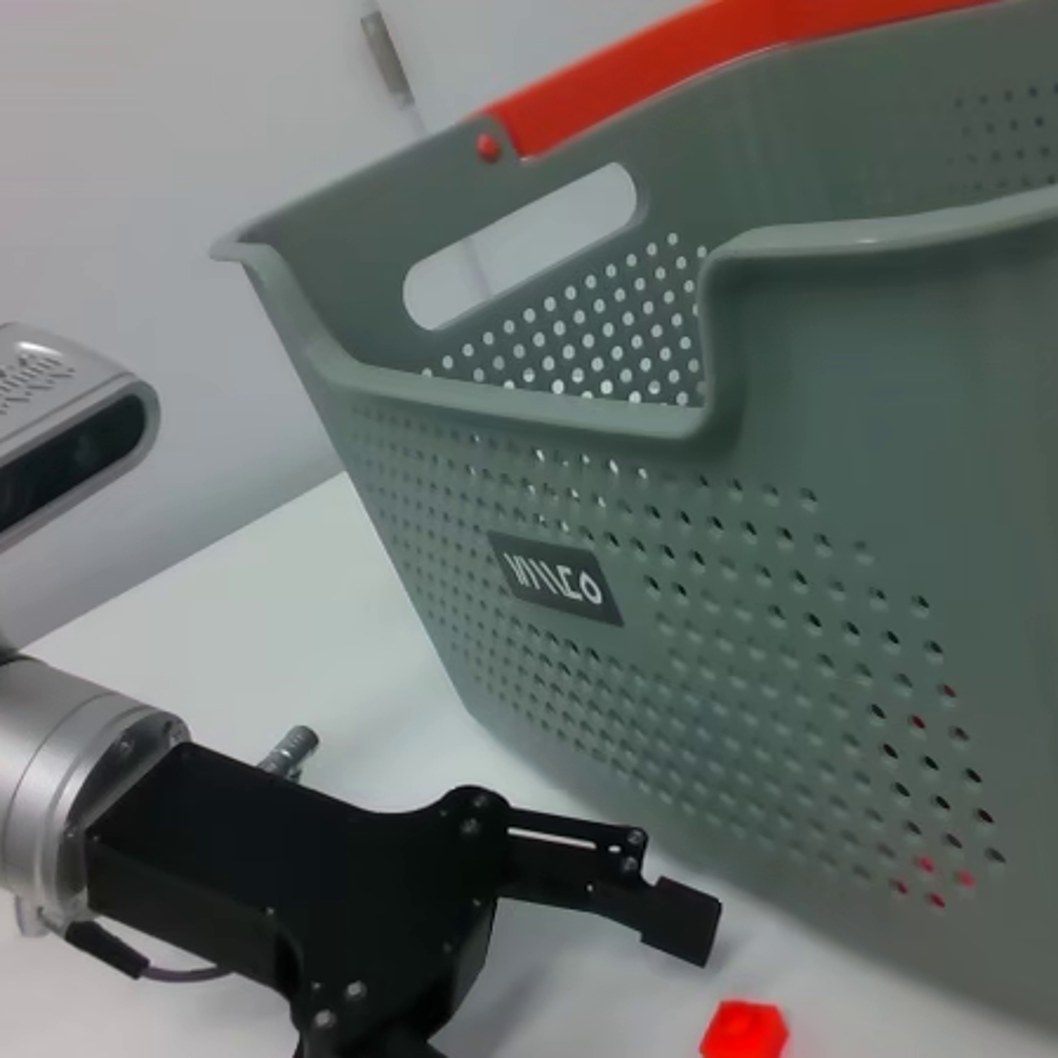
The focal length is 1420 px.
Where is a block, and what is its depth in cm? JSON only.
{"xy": [745, 1037], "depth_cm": 35.0}
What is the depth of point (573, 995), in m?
0.389
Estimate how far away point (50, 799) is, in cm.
33.7
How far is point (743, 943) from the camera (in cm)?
38.4
